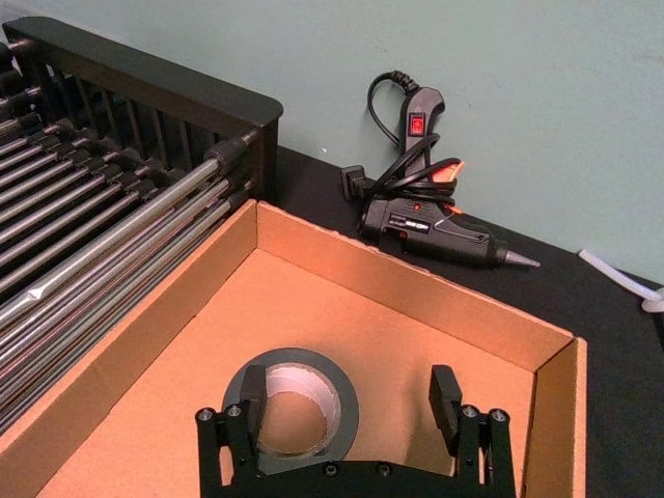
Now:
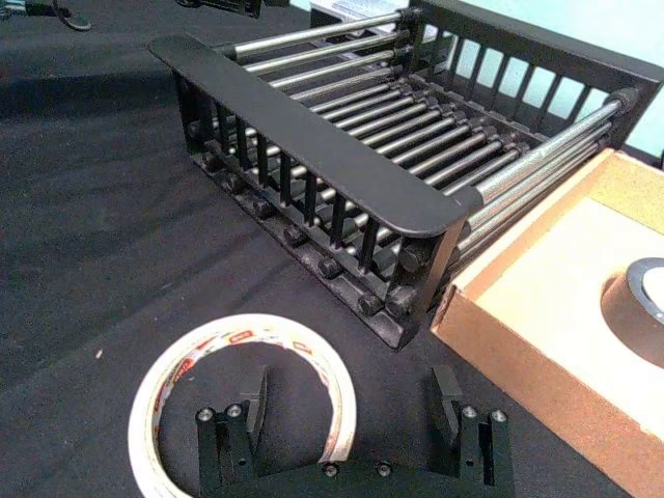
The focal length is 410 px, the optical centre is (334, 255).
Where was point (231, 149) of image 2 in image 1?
out of view
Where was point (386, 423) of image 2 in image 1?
out of view
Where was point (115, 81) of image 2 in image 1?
out of view
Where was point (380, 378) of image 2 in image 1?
out of view
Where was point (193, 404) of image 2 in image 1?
out of view
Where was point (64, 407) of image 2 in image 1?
out of view
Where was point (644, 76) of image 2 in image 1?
[250, 119]
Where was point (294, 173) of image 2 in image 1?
out of view
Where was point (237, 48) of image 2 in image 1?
out of view
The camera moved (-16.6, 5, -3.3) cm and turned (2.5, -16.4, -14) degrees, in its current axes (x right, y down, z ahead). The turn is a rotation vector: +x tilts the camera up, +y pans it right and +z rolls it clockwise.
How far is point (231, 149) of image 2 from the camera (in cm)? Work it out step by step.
In image 1: out of view, so can't triangulate
Estimated depth ≈ 29.4 cm
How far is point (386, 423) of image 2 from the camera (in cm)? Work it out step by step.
In image 1: out of view, so can't triangulate
Estimated depth ≈ 18.0 cm
